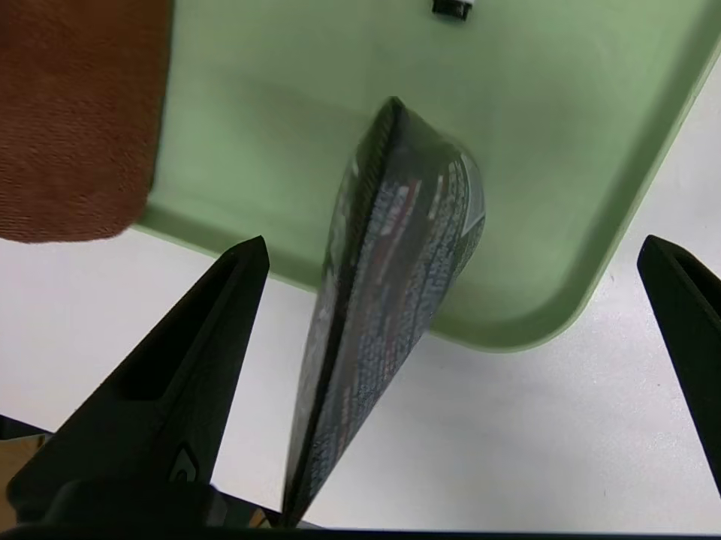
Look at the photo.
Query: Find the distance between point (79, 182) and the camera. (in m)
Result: 0.168 m.
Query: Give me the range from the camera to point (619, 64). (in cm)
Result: 15.7 cm.
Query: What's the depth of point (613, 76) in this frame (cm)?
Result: 15.9 cm.
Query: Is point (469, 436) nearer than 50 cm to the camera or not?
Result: Yes.
